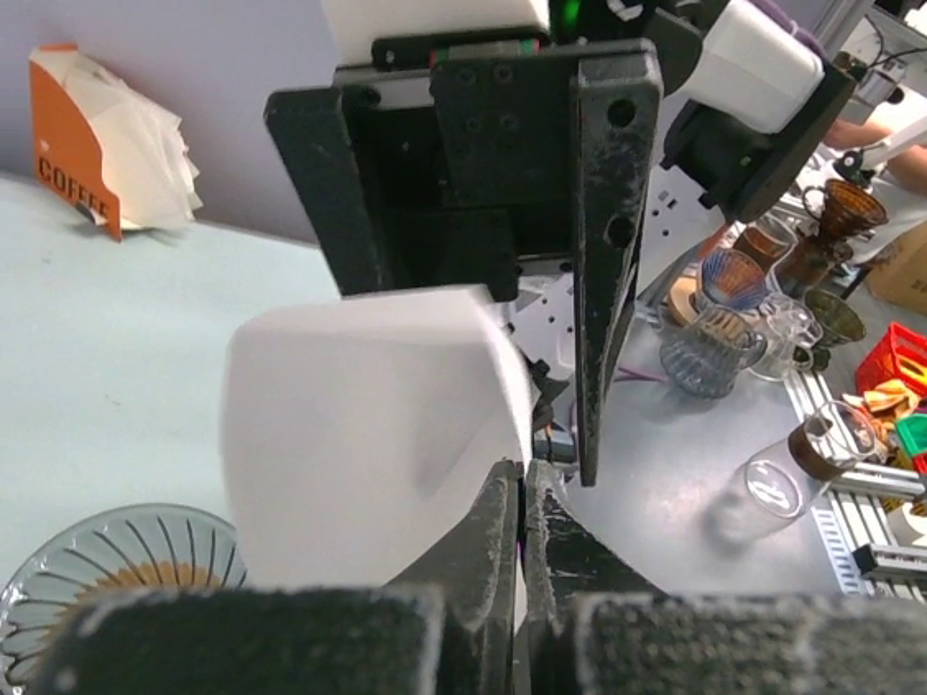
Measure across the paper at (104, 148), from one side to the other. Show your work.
Physical size: about 13.5 cm
Edges: (69, 201), (141, 94)
Size in the image = sqrt((141 - 69)^2 + (201 - 94)^2) = 129 px
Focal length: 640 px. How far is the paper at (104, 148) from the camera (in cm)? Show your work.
Distance from the camera = focal length * physical size / size in the image = 640 * 13.5 / 129 = 67.0 cm
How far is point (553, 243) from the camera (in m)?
0.220
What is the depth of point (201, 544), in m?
0.333
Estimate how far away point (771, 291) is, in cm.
93.4
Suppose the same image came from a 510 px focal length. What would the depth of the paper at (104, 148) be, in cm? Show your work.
Distance from the camera = focal length * physical size / size in the image = 510 * 13.5 / 129 = 53.4 cm
